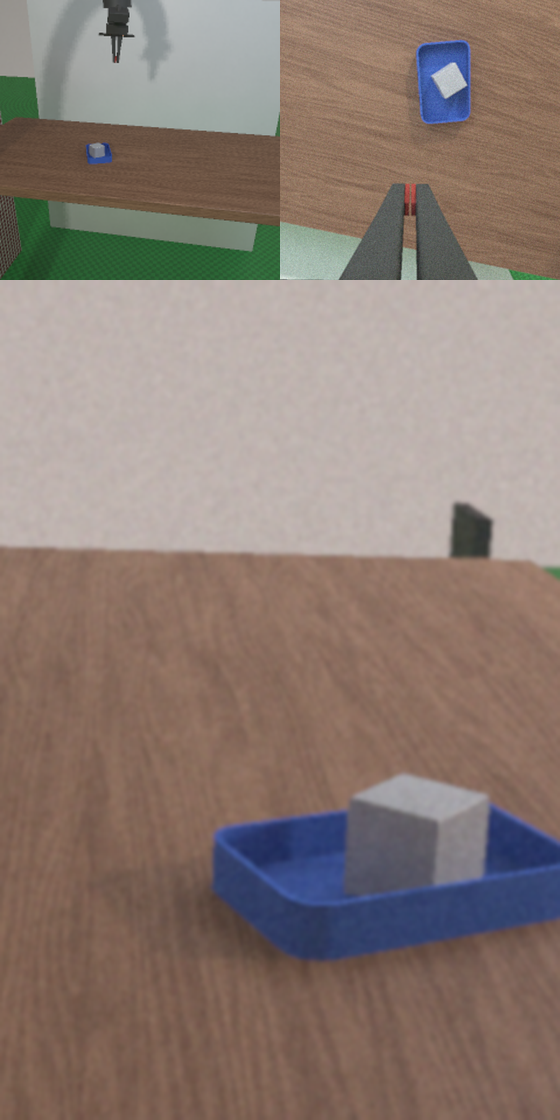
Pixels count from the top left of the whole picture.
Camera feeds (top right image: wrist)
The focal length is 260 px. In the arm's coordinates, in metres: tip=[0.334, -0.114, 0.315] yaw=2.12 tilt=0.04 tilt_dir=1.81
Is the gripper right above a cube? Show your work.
Cube: pixel (448, 80)
Spot straight below the gripper: (404, 105)
Offset right in the image ~ 0.058 m
Offset up in the image ~ 0.039 m
Image right, in the arm's axes = (cos(yaw), sin(yaw)) = (cos(2.12), sin(2.12)) = (-0.522, 0.853)
Image up, in the arm's axes = (-sin(yaw), cos(yaw)) = (-0.853, -0.522)
Move = offset right * image right + offset up * image up = 0.058 * (-0.522, 0.853) + 0.039 * (-0.853, -0.522) = (-0.064, 0.029) m
Target = tip + move = (0.334, -0.114) + (-0.064, 0.029) = (0.270, -0.085) m
Distance to move = sqrt((-0.064)**2 + 0.029**2) = 0.070 m
Lined up (within 0.02 m)? 0.070 >= 0.02, so no
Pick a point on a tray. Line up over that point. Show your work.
Tray: pixel (428, 89)
Spot straight below the gripper: (404, 105)
Offset right in the image ~ 0.034 m
Offset up in the image ~ 0.024 m
Image right, in the arm's axes = (cos(yaw), sin(yaw)) = (cos(2.12), sin(2.12)) = (-0.522, 0.853)
Image up, in the arm's axes = (-sin(yaw), cos(yaw)) = (-0.853, -0.522)
Move = offset right * image right + offset up * image up = 0.034 * (-0.522, 0.853) + 0.024 * (-0.853, -0.522) = (-0.038, 0.016) m
Target = tip + move = (0.334, -0.114) + (-0.038, 0.016) = (0.296, -0.098) m
Distance to move = sqrt((-0.038)**2 + 0.016**2) = 0.041 m
Lined up to begin with (within 0.02 m)? 0.041 >= 0.02, so no
